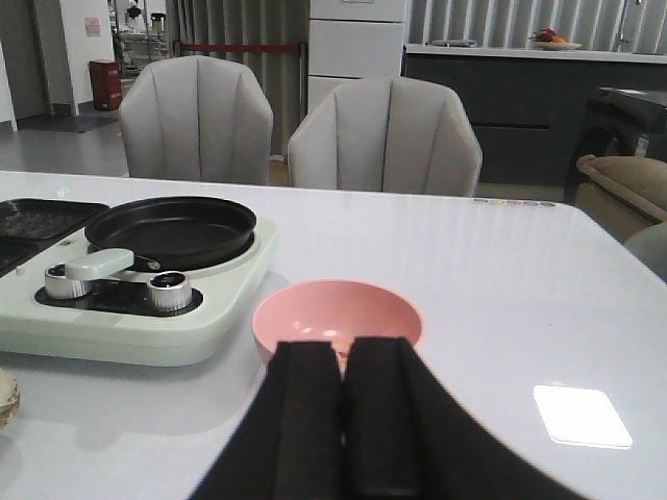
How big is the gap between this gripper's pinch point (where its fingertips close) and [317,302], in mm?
324

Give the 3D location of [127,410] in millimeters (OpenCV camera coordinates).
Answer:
(-149, 127, 378)

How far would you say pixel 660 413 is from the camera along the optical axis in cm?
39.8

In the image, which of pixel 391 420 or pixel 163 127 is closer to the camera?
pixel 391 420

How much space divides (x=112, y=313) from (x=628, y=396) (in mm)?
412

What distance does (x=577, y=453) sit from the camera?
35.7 cm

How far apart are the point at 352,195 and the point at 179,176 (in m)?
1.060

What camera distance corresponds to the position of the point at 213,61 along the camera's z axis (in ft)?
5.823

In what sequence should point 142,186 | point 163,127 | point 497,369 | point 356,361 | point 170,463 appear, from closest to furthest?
1. point 356,361
2. point 170,463
3. point 497,369
4. point 142,186
5. point 163,127

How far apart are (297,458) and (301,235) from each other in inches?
24.99

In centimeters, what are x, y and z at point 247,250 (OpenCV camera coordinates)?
(-8.1, 1.2, 49.9)

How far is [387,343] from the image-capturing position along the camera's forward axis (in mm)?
108

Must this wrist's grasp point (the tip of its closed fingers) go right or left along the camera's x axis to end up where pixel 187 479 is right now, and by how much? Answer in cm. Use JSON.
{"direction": "left", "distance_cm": 9.3}

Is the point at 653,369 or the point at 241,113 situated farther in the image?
the point at 241,113

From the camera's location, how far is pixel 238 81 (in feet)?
5.716

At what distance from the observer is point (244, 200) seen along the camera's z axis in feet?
2.762

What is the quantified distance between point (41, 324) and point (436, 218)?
57.0 cm

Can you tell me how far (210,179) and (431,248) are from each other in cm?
128.5

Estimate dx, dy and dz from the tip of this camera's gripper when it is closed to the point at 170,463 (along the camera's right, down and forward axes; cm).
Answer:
(-10.7, 11.4, 22.0)

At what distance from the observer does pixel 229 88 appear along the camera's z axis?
1.745 metres

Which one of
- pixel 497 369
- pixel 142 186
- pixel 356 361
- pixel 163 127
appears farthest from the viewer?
pixel 163 127

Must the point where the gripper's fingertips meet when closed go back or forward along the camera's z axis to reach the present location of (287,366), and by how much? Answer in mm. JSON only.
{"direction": "back", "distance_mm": 17}

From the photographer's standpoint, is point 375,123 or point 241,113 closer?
point 375,123

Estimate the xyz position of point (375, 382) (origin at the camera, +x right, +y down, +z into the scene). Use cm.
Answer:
(0.8, 2.6, 9.1)

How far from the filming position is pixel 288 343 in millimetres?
111

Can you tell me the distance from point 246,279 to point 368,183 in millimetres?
944

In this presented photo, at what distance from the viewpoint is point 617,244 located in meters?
0.724
